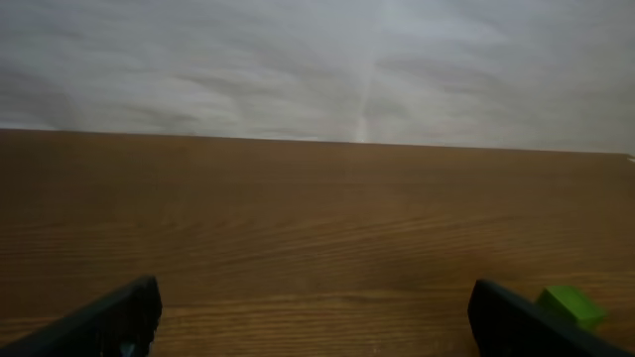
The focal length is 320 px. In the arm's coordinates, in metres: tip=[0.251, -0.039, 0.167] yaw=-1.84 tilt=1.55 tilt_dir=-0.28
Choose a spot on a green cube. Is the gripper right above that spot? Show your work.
Green cube: pixel (563, 300)
Where the gripper would land: below the picture
Offset right in the picture ≈ 0.248 m
Offset up in the picture ≈ 0.158 m
Picture right, in the arm's axes = (cos(yaw), sin(yaw)) = (cos(-1.84), sin(-1.84)) = (-0.266, -0.964)
Picture up, in the arm's axes = (-sin(yaw), cos(yaw)) = (0.964, -0.266)
Move = offset right × picture right + offset up × picture up = 0.248 × (-0.266, -0.964) + 0.158 × (0.964, -0.266) = (0.086, -0.281) m
Target = tip + move = (0.251, -0.039) + (0.086, -0.281) = (0.337, -0.320) m
Length of the move = √(0.086² + (-0.281)²) = 0.294 m
Lined up (within 0.02 m)? 0.294 ≥ 0.02, so no
